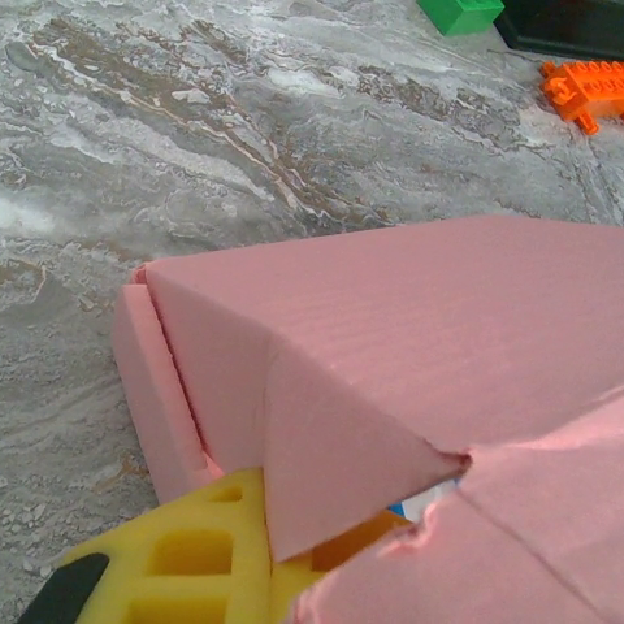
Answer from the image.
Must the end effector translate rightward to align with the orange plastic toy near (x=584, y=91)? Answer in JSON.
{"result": true}
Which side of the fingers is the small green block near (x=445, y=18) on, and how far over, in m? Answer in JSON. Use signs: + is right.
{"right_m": 0.113}
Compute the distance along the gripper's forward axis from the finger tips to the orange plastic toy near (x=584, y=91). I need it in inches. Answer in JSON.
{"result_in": 11.4}
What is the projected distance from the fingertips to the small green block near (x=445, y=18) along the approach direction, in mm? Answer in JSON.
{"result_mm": 302}
